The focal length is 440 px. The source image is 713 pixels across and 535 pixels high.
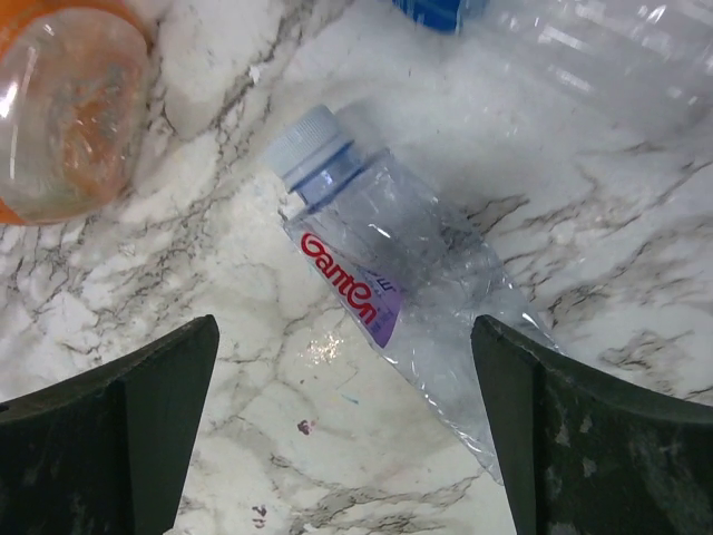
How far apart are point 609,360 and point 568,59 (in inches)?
5.02

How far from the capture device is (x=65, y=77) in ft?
0.533

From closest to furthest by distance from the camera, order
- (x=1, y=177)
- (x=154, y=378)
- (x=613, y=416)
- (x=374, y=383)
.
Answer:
(x=613, y=416), (x=154, y=378), (x=1, y=177), (x=374, y=383)

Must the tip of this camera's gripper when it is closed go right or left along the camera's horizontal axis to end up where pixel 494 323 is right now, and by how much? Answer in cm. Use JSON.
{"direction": "right", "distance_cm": 4.7}

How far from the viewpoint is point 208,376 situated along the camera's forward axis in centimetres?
14.4

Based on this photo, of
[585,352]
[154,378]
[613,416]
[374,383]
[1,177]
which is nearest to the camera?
[613,416]

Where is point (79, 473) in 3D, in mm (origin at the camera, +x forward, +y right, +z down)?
(77, -50, 36)

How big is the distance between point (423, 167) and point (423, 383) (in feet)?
0.349

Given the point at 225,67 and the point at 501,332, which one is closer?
the point at 501,332

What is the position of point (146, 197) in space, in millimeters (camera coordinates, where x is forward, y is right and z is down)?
(229, -113, -38)

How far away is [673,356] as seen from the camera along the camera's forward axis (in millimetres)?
185

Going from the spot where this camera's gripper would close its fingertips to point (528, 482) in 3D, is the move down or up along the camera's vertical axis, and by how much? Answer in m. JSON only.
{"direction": "down", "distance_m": 0.030}

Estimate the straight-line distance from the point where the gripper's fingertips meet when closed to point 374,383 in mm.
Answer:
89

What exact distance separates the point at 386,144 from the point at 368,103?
0.019m

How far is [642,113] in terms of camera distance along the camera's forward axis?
0.531 ft

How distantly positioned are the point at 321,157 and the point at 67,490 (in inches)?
5.69

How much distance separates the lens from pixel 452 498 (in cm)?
23.8

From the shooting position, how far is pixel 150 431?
0.337 feet

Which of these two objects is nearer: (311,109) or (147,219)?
(311,109)

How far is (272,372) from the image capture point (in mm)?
243

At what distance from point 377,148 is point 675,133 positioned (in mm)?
114

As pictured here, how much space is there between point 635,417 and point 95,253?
0.885 ft

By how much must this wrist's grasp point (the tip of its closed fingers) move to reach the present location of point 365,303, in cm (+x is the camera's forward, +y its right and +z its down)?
(3.6, 0.8, -0.6)

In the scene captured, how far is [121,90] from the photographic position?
7.52 inches

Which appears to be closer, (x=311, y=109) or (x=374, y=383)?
(x=311, y=109)

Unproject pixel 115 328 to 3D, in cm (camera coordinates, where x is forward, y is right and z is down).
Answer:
(26.3, -14.8, 3.5)

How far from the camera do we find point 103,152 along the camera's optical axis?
0.199 m
